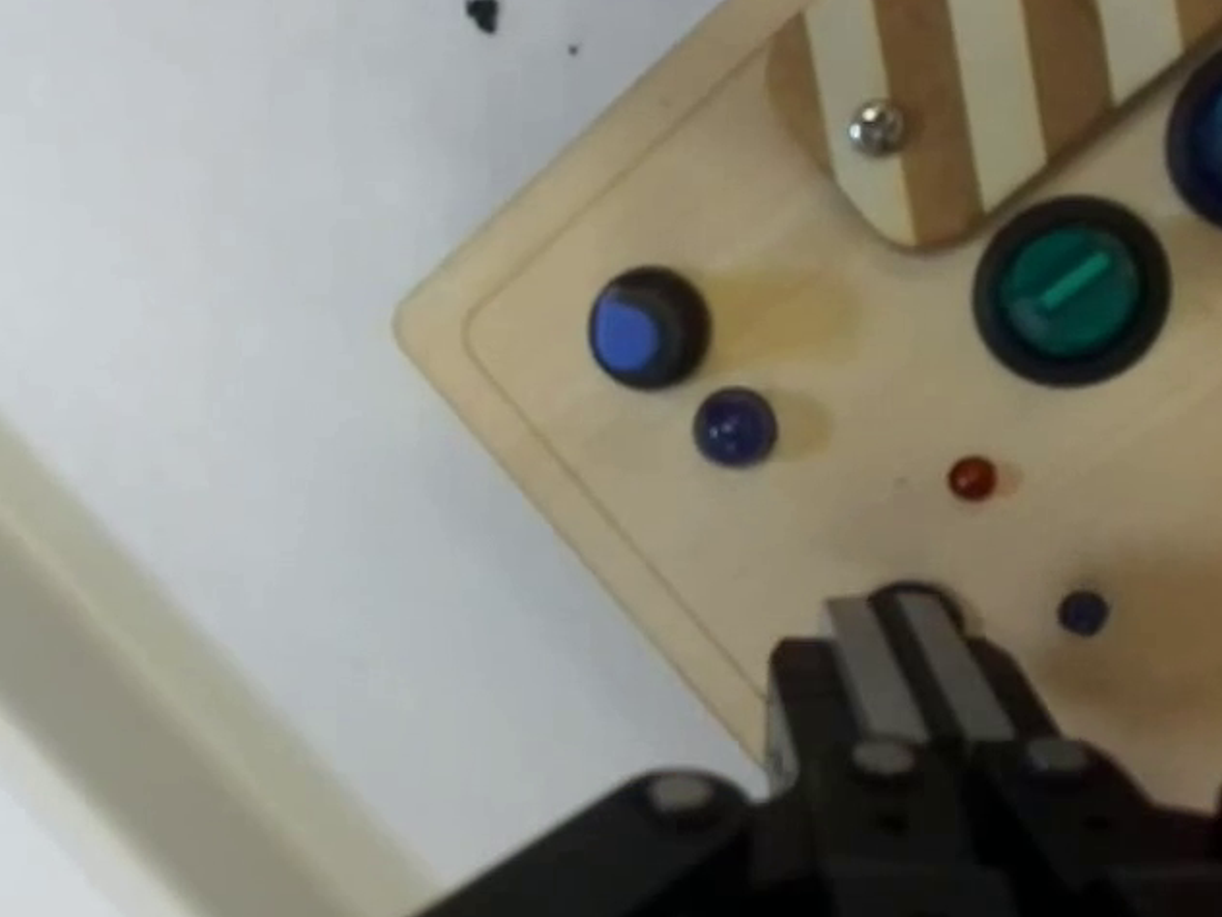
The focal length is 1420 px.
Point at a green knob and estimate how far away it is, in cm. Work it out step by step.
Location: (1074, 285)
Endpoints: (1004, 315), (1137, 271)
Size in the image = √((1137 - 1004)² + (315 - 271)²) = 140 px
True size ≈ 1.6 cm
Depth = focal length · true size / size in the image = 1420 · 1.6 / 140 = 16.2 cm
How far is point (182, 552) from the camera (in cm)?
24.3
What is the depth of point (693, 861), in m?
0.113
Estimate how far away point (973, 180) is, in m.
0.167
